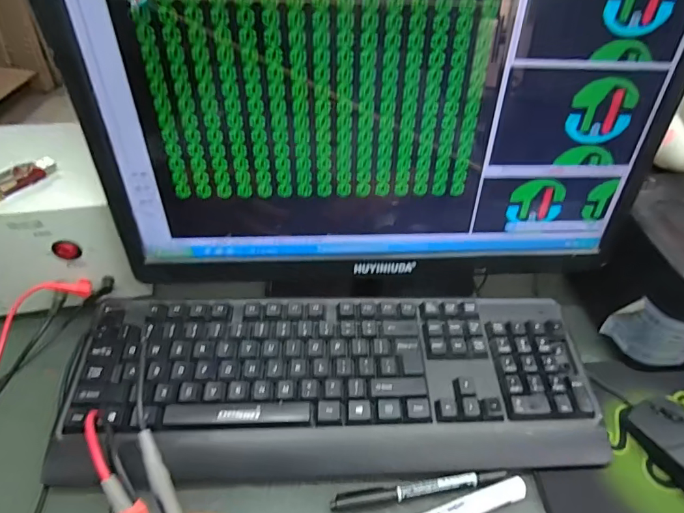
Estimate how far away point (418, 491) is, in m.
0.337
